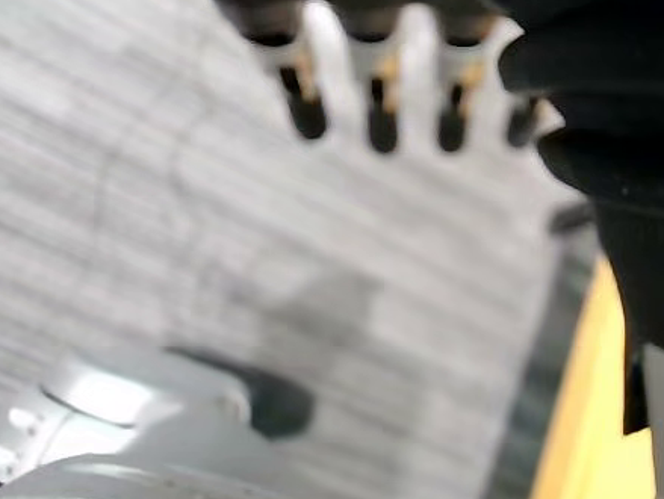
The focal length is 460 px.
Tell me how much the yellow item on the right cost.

can't tell from the photo

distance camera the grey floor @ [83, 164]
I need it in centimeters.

56.1 cm

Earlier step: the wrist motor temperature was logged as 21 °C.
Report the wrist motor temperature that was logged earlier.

The wrist motor temperature was logged as 21 °C.

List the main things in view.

black robotic fingers, a grey streaked floor, a white and grey rounded device, a yellow surface with a dark edge

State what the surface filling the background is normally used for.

It looks like a floor, which is normally used for walking and standing on.

